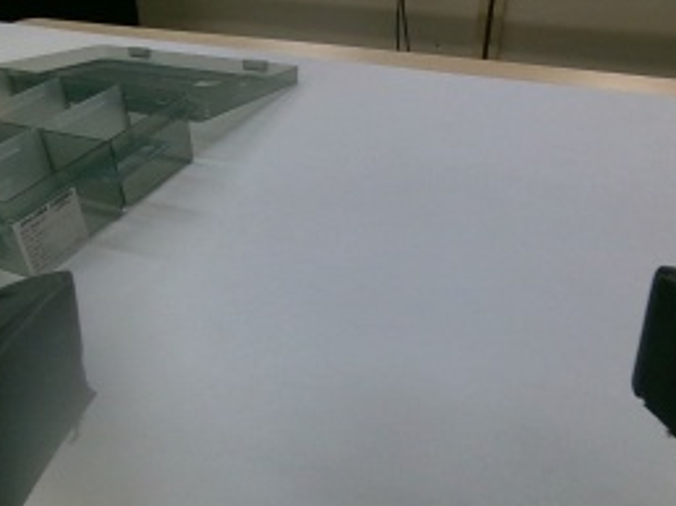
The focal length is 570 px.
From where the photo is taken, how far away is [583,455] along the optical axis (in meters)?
0.175

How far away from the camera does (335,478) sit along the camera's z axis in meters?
0.170

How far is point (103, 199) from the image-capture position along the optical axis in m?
0.269

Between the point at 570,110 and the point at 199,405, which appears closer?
the point at 199,405

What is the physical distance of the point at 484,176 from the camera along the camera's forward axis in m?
0.313

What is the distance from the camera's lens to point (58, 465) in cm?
17.3

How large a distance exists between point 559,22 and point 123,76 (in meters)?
1.312

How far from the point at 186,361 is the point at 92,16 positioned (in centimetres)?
132.9

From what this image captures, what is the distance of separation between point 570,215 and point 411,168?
3.44 inches

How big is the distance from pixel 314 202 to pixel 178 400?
13.4 centimetres

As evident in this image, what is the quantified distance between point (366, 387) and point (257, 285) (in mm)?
71

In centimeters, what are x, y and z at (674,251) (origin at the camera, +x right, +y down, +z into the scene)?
(14.7, -0.1, 25.6)

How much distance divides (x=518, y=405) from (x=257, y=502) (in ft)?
0.294

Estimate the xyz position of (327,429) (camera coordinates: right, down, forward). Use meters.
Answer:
(-0.004, 0.057, 0.184)

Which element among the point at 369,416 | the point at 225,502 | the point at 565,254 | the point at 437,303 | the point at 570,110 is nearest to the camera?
the point at 225,502

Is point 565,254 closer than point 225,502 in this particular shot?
No

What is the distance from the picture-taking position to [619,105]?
0.384 metres

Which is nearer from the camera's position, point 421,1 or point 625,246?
point 625,246

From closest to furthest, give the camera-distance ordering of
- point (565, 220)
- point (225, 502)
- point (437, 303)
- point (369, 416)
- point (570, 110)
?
point (225, 502), point (369, 416), point (437, 303), point (565, 220), point (570, 110)

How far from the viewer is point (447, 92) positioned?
0.409 m

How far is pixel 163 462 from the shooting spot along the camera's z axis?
0.572ft

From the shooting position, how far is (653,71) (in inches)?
57.20

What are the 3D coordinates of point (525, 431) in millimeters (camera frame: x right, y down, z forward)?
(59, 56, 183)
